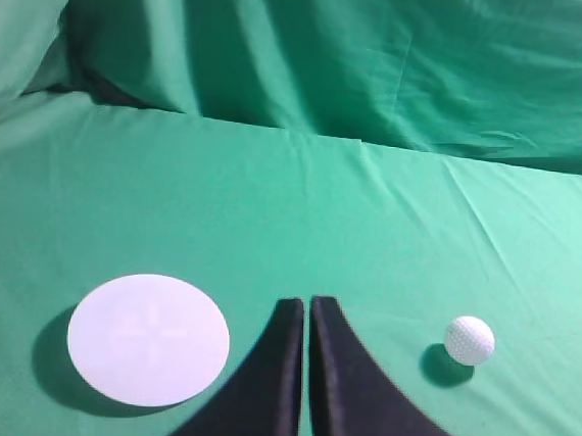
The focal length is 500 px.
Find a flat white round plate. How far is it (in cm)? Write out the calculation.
Pixel: (148, 340)
Endpoints: (66, 340), (229, 340)
Size in pixels = 229 - 66 = 163 px
True size: about 11.6 cm
Distance from the camera = focal length * true size / size in pixels = 500 * 11.6 / 163 = 35.6 cm
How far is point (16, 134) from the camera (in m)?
0.579
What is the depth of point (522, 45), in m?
0.722
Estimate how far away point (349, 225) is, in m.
0.575
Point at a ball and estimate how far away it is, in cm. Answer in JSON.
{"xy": [471, 340], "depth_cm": 40.6}
